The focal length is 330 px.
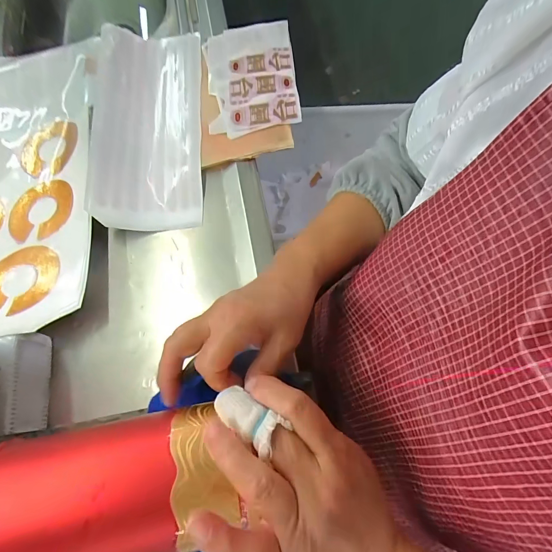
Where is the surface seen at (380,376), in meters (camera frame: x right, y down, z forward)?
(0.088, 0.084, 0.275)

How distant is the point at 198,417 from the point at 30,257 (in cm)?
29.6

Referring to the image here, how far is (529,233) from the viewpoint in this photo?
17.1 centimetres

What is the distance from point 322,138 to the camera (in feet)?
3.38

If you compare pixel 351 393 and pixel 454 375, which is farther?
pixel 351 393

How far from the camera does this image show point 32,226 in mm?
399

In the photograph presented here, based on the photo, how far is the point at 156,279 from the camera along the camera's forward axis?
1.217ft

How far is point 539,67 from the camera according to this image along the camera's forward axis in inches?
6.79

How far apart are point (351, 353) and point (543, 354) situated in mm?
169

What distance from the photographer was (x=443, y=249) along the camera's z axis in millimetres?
214

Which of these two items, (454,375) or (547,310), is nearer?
(547,310)

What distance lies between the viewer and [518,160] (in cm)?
17.6

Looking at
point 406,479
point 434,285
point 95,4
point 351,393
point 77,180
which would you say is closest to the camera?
point 434,285

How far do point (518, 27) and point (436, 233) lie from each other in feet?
0.37

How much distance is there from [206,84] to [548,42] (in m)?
0.40

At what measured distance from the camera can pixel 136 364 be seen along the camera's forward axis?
33.9 centimetres

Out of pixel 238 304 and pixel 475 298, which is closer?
pixel 475 298

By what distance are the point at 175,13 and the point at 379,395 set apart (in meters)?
0.64

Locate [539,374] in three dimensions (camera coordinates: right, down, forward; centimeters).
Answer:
(11.7, 4.4, 14.6)

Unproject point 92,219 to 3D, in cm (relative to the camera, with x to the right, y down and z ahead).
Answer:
(-20.6, -6.3, 37.0)

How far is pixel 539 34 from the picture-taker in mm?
168

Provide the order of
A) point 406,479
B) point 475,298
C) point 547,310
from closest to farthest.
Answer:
point 547,310 < point 475,298 < point 406,479

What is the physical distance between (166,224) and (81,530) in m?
0.29
